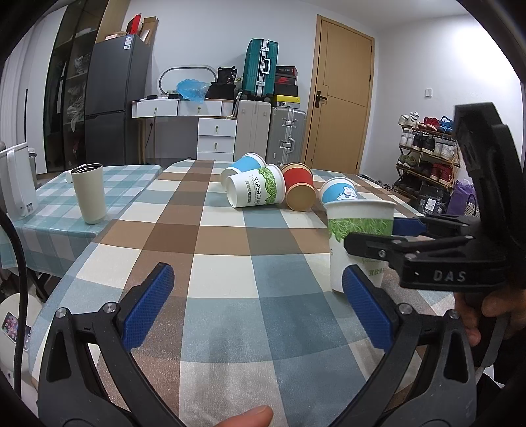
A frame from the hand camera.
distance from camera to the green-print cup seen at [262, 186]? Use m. Depth: 0.362 m.
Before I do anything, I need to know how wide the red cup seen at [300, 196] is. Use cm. About 5.4 cm across.
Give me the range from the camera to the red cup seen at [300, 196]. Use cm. 38.7 cm.
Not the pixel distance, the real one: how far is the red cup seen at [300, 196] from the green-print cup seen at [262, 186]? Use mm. My estimate is 80 mm.
